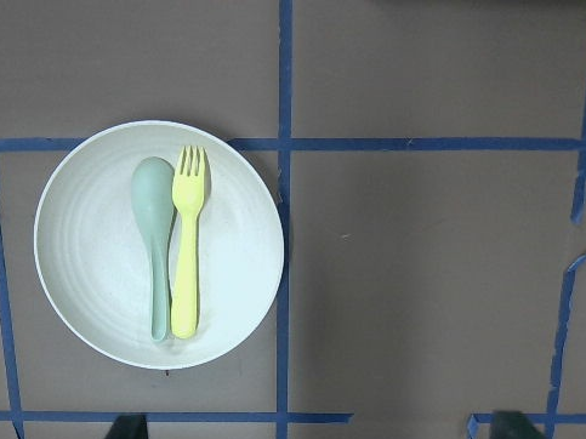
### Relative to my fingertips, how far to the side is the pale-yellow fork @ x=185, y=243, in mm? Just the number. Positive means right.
-93

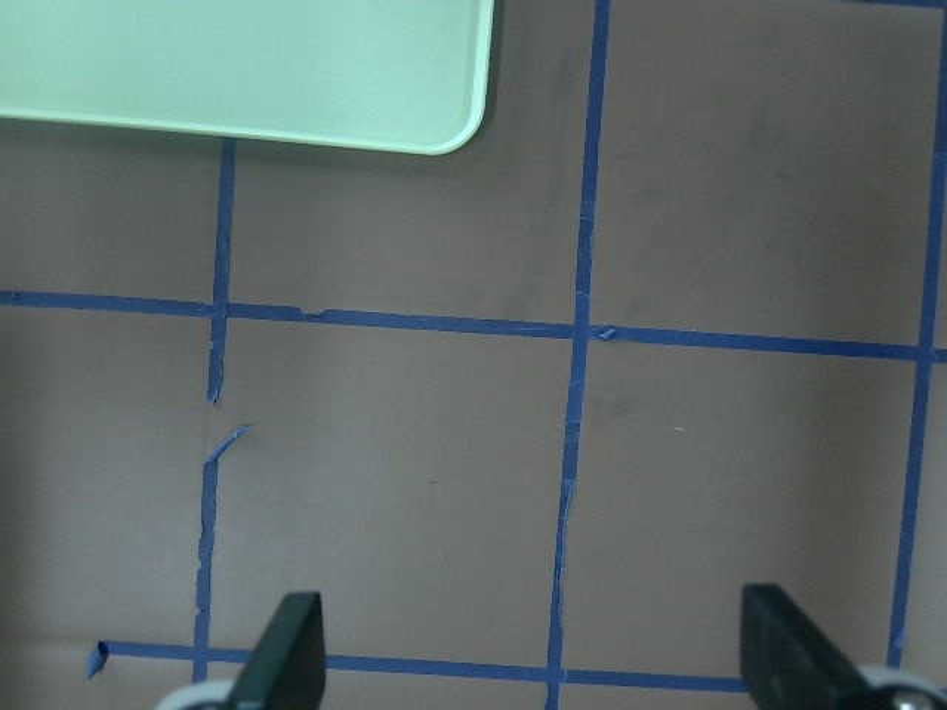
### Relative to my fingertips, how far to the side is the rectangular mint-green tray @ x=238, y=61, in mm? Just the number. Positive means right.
-172

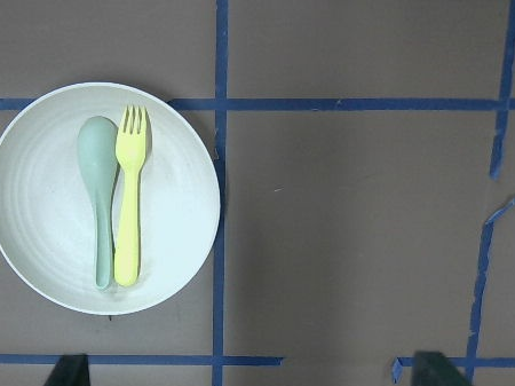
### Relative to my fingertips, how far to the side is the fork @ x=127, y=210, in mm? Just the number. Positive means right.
-91

